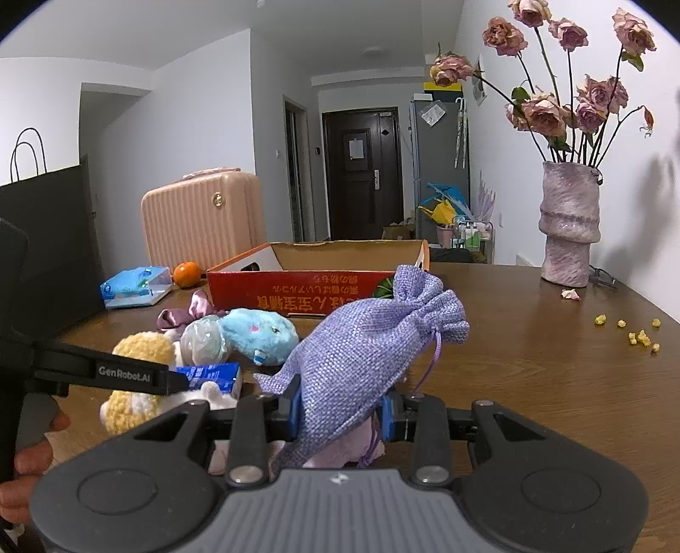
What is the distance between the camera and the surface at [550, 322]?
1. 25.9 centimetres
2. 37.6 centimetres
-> 2
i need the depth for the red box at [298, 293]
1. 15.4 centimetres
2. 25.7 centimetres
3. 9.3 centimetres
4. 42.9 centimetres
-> 4
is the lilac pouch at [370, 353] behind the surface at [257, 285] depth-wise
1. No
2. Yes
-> 1
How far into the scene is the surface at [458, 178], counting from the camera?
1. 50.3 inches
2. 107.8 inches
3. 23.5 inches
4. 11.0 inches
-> 2
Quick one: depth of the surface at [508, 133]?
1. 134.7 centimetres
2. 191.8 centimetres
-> 1
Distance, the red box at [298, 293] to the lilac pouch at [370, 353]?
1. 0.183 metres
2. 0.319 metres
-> 2
